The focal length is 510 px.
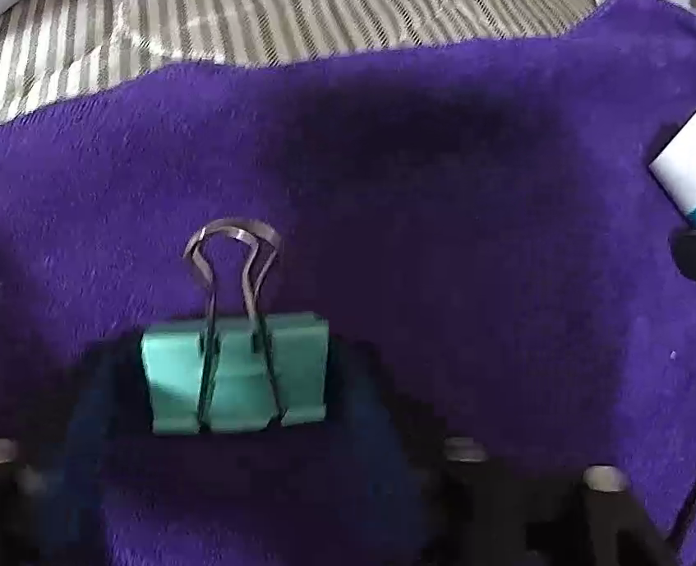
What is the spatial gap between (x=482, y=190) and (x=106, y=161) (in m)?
0.115

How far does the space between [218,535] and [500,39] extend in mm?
166

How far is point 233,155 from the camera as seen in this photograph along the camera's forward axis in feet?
0.415

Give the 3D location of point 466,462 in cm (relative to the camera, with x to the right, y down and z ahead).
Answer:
(2.1, 3.0, 8.0)

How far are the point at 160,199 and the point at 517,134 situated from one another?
0.121 m

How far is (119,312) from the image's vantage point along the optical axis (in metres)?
0.120

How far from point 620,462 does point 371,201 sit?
11.6 cm

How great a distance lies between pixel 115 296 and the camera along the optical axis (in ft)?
0.393

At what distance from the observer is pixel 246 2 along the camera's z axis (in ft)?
0.608

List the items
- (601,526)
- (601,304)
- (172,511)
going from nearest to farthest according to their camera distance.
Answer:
1. (601,526)
2. (172,511)
3. (601,304)

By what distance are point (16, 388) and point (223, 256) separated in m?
0.064

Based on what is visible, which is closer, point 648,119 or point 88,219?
point 88,219

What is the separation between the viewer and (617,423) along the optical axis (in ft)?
0.464

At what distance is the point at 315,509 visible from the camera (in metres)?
0.116

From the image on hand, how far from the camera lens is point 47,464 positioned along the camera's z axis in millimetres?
67

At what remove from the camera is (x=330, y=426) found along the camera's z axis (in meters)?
0.124

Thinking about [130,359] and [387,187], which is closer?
[130,359]

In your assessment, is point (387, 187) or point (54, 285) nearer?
point (54, 285)

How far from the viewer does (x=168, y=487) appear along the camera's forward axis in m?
0.110

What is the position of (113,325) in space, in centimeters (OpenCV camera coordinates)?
(-5.9, 1.2, 11.9)

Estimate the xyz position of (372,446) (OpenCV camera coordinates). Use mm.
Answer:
(6, 31, 92)

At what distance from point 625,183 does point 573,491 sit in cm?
14.3

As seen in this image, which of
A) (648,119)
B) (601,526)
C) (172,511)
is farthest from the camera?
(648,119)
